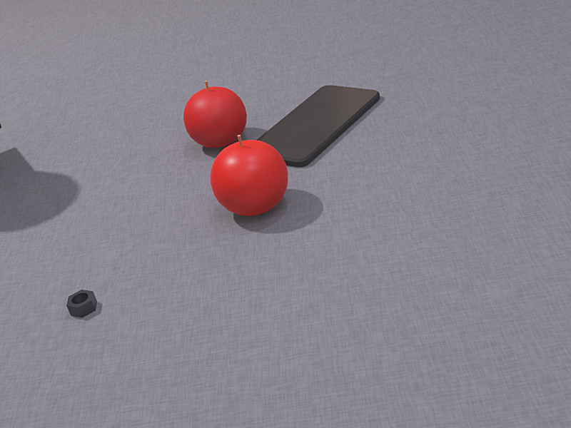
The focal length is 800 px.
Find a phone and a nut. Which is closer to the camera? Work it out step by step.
Phone: pixel (318, 123), depth ≈ 77.5 cm
Nut: pixel (81, 303), depth ≈ 59.5 cm
Comparison: 59.5 < 77.5
Closer: nut
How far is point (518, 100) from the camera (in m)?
0.76
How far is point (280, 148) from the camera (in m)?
0.74
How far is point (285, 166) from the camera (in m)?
0.66
